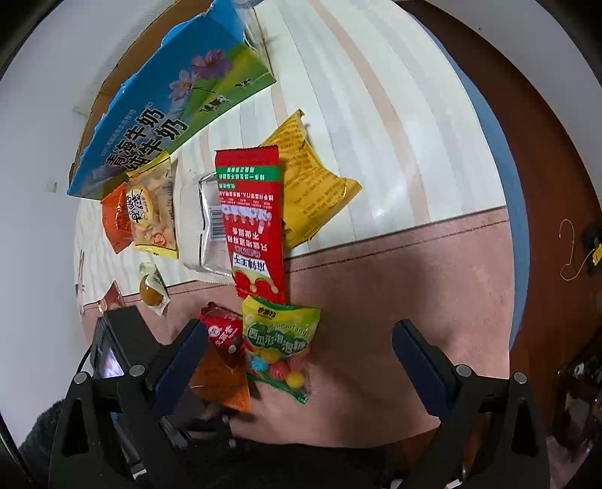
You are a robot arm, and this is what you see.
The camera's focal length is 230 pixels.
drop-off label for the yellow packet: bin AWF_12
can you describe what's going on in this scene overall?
a bunch of snack packets in different colors are spread out on a table with a striped and pinkish cover. an open cardboard box with flowers and cows printed on it sits at the far side. two dark gripper fingers reach in from the bottom, and there's brown floor off to the right.

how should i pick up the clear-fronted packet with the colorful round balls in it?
gently, without squeezing too hard

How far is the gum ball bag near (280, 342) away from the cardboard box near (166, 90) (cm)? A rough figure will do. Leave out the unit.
24

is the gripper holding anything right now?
no, its fingers are open and there's nothing gripped between them.

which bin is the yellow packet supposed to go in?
the yellow packet goes in bin AWF_12.

